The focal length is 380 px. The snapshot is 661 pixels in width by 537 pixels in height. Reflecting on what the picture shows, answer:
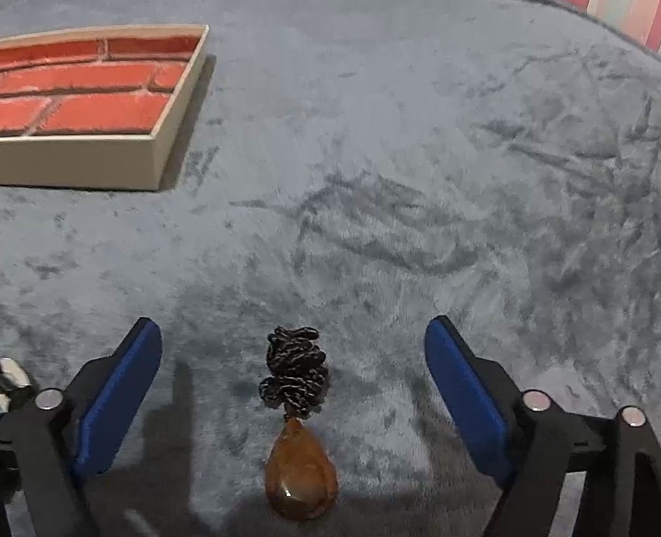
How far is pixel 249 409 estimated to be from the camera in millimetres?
137

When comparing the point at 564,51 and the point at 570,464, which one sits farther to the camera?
the point at 564,51

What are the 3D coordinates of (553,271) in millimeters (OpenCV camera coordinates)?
(135, 6, 206)

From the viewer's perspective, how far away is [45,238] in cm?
15.7

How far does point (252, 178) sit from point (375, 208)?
0.234 ft

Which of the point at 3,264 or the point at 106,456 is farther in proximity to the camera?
the point at 3,264

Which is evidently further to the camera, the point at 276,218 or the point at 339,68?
the point at 339,68

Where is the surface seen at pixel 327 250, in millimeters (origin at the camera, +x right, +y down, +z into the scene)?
(-1, -9, 188)

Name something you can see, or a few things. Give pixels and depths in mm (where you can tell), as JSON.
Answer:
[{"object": "bunched black cord", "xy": [297, 373]}, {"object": "amber teardrop pendant", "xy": [300, 479], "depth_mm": 121}]

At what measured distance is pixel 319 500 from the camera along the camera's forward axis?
11.8 cm

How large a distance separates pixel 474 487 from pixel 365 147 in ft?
0.685

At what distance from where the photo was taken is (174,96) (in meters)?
0.206

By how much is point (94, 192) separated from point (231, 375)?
0.133 meters

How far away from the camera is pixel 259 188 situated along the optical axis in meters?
0.206

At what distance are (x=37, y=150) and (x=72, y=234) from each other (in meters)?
0.056

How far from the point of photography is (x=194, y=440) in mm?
124

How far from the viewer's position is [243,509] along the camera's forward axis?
0.114 metres

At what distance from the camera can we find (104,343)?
0.441 ft
